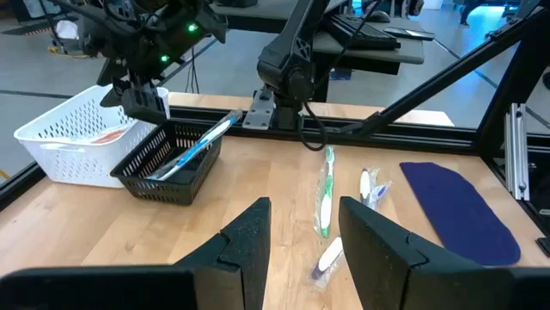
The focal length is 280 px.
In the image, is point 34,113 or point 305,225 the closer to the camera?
point 305,225

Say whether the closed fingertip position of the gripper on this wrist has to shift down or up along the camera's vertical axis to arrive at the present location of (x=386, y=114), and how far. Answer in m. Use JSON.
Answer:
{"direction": "up", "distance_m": 0.094}

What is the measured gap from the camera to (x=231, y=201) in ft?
1.289

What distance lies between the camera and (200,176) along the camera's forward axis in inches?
15.41

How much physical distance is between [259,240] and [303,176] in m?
0.366

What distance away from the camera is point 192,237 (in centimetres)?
34.4

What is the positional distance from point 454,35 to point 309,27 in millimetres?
4672

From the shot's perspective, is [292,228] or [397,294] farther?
[292,228]

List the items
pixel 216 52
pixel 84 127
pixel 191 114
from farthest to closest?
pixel 216 52
pixel 191 114
pixel 84 127

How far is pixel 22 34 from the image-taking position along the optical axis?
14.209 feet

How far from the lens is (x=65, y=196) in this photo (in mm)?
394

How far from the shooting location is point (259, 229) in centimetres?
7.8

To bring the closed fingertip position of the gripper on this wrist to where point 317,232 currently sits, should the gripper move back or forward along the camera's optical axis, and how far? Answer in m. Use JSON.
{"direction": "forward", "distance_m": 0.243}

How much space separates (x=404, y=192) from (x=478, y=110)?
2.726 meters

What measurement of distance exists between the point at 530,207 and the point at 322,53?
0.582m

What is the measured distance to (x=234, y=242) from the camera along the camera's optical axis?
0.228 feet

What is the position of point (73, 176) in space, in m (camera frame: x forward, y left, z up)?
(0.398, 0.295, -0.026)

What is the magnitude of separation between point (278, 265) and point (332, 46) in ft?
2.188

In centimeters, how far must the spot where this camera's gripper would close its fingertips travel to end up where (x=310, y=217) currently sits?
27.2

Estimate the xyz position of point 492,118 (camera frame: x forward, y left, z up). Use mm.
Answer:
(456, -357, 65)

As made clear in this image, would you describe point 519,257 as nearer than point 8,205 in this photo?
Yes

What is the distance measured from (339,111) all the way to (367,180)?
0.248 metres

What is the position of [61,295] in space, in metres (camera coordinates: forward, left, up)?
(0.037, 0.029, -0.018)

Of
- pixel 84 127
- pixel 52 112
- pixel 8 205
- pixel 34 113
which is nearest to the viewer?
pixel 8 205

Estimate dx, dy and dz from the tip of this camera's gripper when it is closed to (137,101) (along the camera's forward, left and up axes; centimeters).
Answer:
(22.5, 18.0, 8.7)

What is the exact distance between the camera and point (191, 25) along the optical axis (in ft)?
1.090

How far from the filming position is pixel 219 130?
0.433 meters
